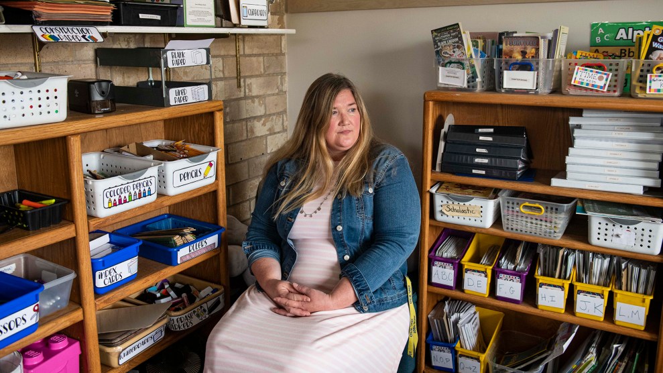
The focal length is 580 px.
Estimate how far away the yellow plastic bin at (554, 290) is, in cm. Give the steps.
Endpoints: (571, 273), (560, 313)
Actual span ≈ 15.0 cm
Span in pixels = √((571 - 560)² + (313 - 273)²) = 41 px
Depth = focal length × actual span / span in pixels = 580 × 15.0 / 41 = 212.2 cm
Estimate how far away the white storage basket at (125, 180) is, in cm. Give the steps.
Endpoints: (83, 184), (158, 184)
Actual span ≈ 23.1 cm
Span in pixels = 158 - 83 = 75 px
Depth = focal length × actual span / span in pixels = 580 × 23.1 / 75 = 178.6 cm
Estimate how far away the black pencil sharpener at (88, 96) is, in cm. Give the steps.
Endpoints: (67, 96), (114, 96)
Actual span ≈ 14.1 cm
Span in pixels = 114 - 67 = 47 px
Depth = focal length × actual span / span in pixels = 580 × 14.1 / 47 = 174.0 cm
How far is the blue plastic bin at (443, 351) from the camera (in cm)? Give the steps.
Endpoints: (431, 331), (431, 367)
Actual span ≈ 14.3 cm
Span in pixels = 367 - 331 = 36 px
Depth = focal length × actual span / span in pixels = 580 × 14.3 / 36 = 230.4 cm
